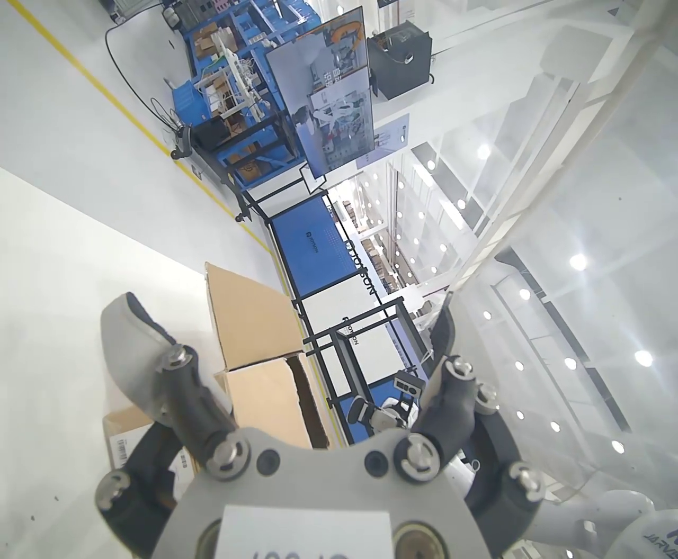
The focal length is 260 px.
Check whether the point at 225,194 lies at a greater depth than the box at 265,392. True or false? True
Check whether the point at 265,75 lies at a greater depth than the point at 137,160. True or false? True
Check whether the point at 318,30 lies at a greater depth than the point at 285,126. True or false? False
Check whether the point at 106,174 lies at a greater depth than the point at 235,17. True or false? False
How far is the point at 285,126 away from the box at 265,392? 2.69m
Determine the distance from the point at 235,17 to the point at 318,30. 3.41m
